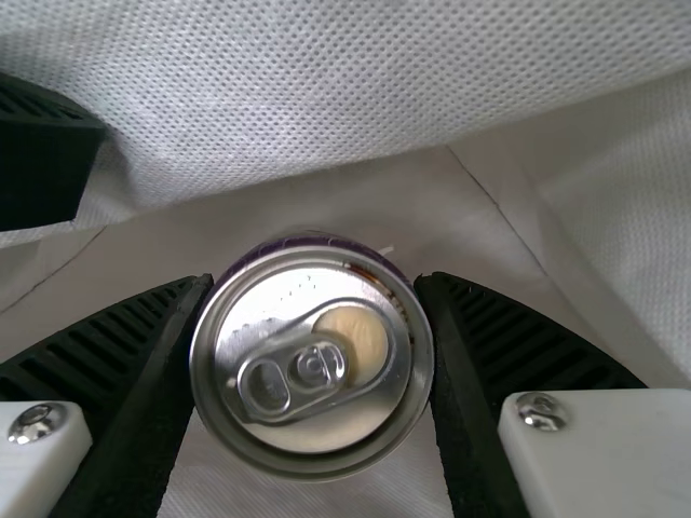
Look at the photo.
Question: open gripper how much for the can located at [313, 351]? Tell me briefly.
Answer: About 5.4 centimeters, judging by the image.

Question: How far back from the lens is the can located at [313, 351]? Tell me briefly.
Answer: The depth is 9.3 centimeters.

